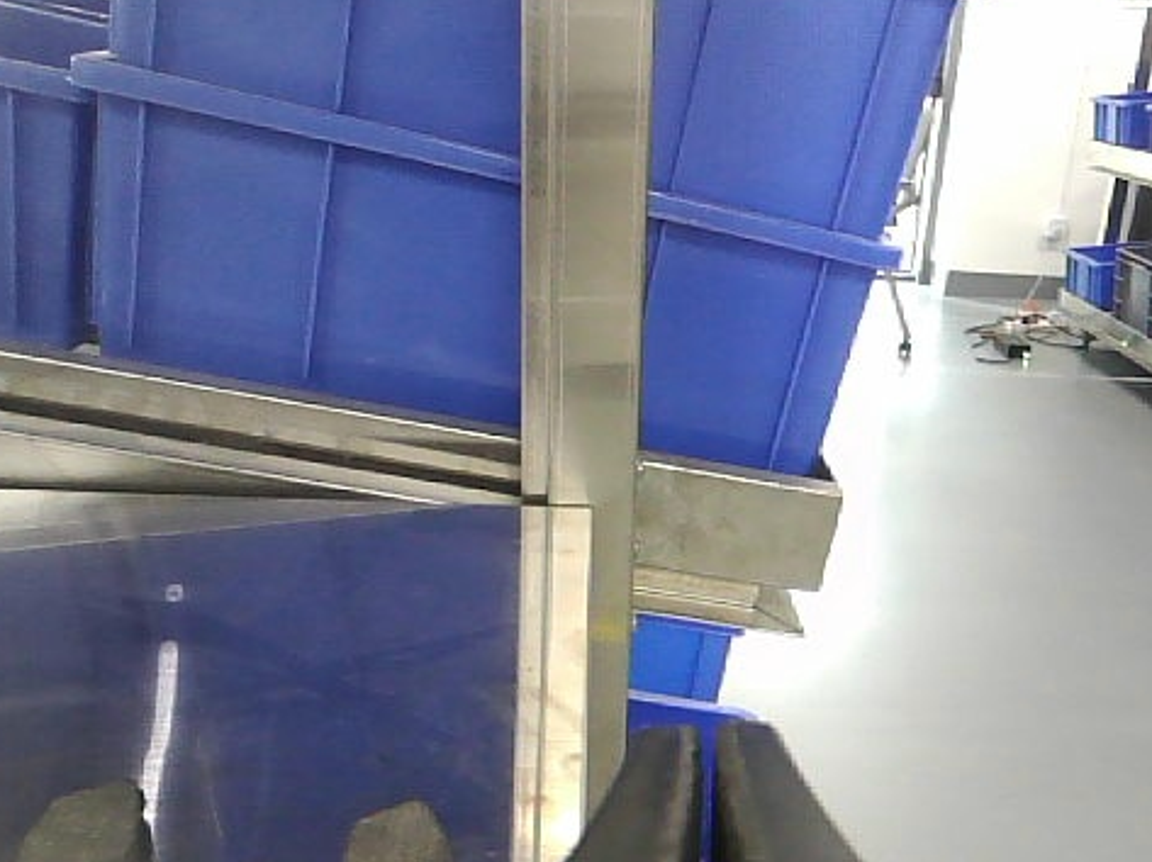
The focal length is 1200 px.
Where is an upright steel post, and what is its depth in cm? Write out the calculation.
Pixel: (588, 334)
Edge pixels: (519, 440), (636, 441)
Size in pixels = √((636 - 519)² + (441 - 440)²) = 117 px
Actual size ≈ 6.4 cm
Distance = focal length × actual size / size in pixels = 1200 × 6.4 / 117 = 65.6 cm
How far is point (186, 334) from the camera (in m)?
0.711
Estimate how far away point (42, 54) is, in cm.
71.1
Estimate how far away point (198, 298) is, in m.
0.704
